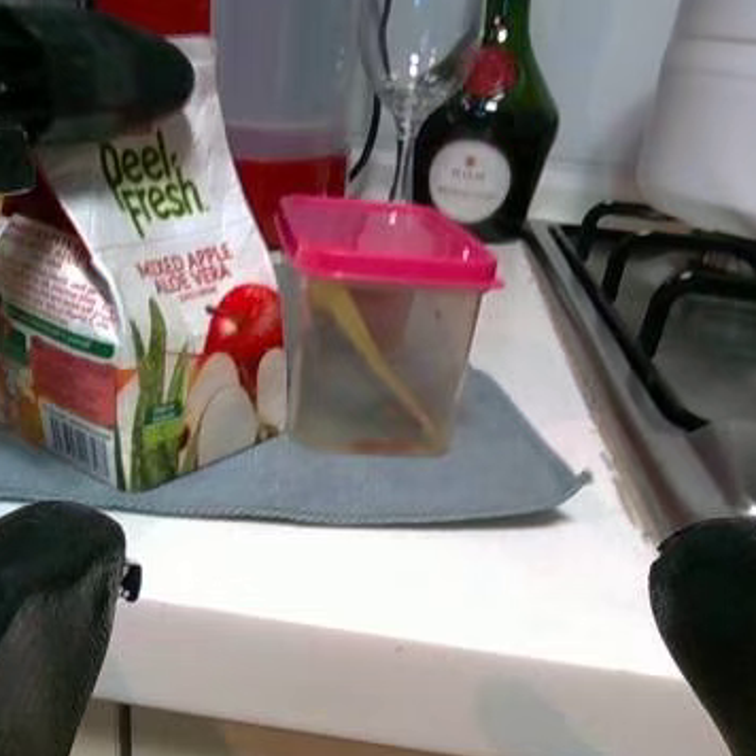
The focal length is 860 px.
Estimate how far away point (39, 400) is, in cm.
25.8
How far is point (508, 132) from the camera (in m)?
0.574
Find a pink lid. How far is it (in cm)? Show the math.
Location: (338, 238)
Edges: (281, 234), (489, 251)
Apparent span = sqrt((489 - 281)^2 + (251 - 234)^2) = 209 px
Physical span: about 6.6 cm
Distance from the camera = focal length * physical span / apparent span = 860 * 6.6 / 209 = 27.2 cm
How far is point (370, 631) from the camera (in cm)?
20.6
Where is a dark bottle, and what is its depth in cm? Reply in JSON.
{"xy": [485, 143], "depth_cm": 57.2}
